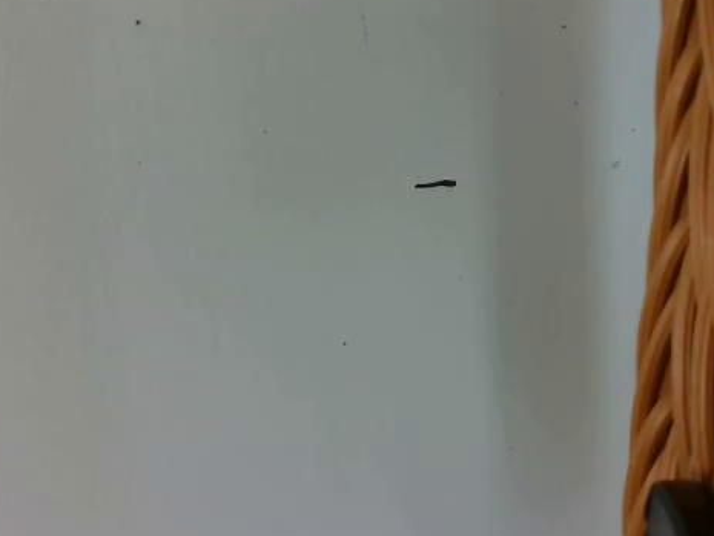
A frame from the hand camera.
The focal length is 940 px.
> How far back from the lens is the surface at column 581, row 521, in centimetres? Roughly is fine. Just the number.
34
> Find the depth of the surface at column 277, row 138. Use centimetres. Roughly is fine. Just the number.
27
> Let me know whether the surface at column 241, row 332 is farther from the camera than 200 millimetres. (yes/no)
Yes.
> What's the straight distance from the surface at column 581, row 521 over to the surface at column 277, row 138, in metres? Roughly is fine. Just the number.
0.18
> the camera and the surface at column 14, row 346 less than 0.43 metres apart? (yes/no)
Yes.
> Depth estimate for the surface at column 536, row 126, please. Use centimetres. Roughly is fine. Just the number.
30
